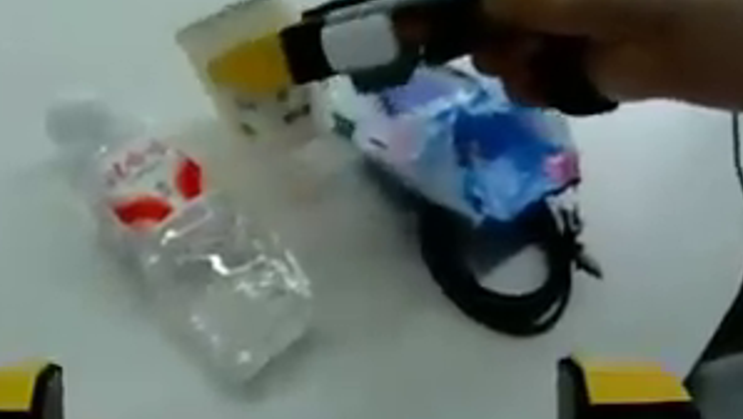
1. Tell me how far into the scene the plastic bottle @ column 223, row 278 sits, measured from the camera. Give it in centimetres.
Looks like 22.2 centimetres.
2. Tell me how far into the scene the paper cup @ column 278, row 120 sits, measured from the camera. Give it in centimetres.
Looks like 28.1 centimetres.
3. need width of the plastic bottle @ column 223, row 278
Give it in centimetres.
roughly 4.9 centimetres
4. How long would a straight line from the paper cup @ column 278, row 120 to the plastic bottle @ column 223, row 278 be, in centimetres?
~9.4 centimetres
